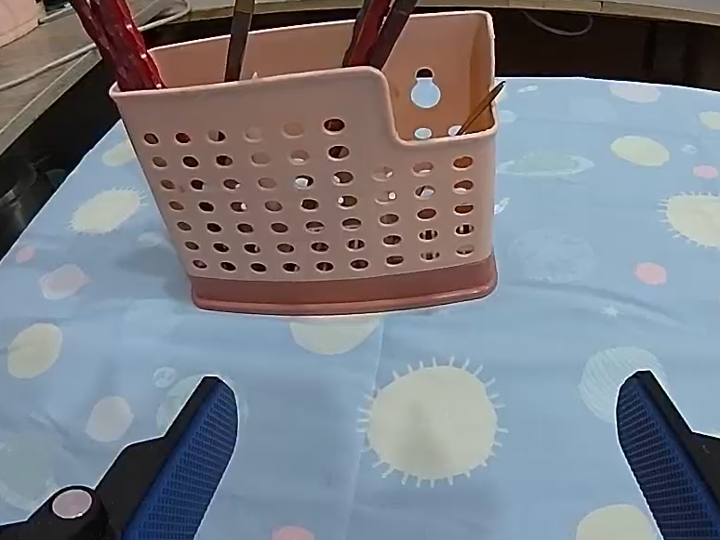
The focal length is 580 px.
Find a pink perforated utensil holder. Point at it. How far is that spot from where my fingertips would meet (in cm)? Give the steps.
Where the fingertips would meet: at (432, 394), depth ≈ 12.9 cm
Pink perforated utensil holder: at (312, 187), depth ≈ 27.1 cm
Ahead = object depth - fingertip depth = 27.1 - 12.9 = 14.2 cm
Right of the fingertips ≈ -5.6 cm
Down from the fingertips ≈ -6.0 cm
Distance = sqrt(ahead^2 + right^2 + down^2) = sqrt(14.2^2 + (-5.6)^2 + (-6.0)^2) = 16.4 cm
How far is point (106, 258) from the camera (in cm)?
36.7
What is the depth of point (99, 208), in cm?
41.4
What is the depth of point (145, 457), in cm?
8.4
